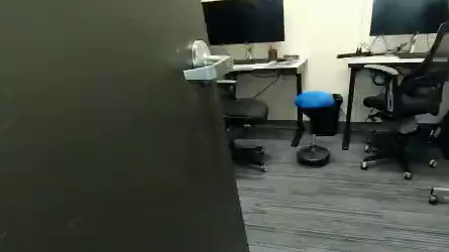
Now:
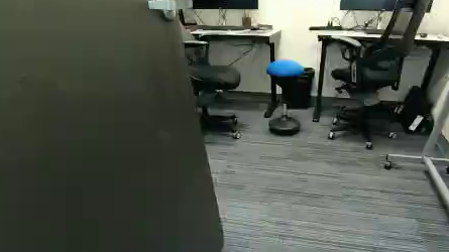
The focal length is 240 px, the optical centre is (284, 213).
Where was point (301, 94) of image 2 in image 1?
[329, 122]
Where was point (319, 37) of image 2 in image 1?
[349, 65]
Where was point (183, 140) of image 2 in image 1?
[217, 213]
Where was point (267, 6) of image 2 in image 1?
[294, 37]
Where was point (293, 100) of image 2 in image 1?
[321, 128]
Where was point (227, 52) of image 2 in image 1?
[252, 84]
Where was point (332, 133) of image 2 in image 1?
[365, 163]
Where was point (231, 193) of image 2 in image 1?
[261, 236]
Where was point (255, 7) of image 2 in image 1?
[282, 39]
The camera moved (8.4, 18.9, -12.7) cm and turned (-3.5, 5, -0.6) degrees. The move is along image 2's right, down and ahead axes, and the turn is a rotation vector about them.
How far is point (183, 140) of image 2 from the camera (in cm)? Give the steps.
Same point in image 1: (217, 213)
Lens distortion: small
With the camera's turn undone = (217, 213) rotated by (3.5, -5, 0.6) degrees = (194, 197)
Shift in y = 197 - 140 = 57 px
Pixels from centre = 197 - 213 = -16 px
Depth = (focal length * move down - pixels from centre * move ahead) / shift = (240 * 18.9 - (-16) * (-12.7)) / 57 = (4536 - 203.2) / 57 = 4332.8 / 57 = 76.0 cm
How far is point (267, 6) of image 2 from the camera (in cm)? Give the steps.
Same point in image 1: (294, 37)
Lens distortion: small
With the camera's turn undone = (294, 37) rotated by (3.5, -5, 0.6) degrees = (275, 13)
Shift in x = 275 - 267 = 8 px, too small to triangulate
Depth by eye ~ 253.2 cm
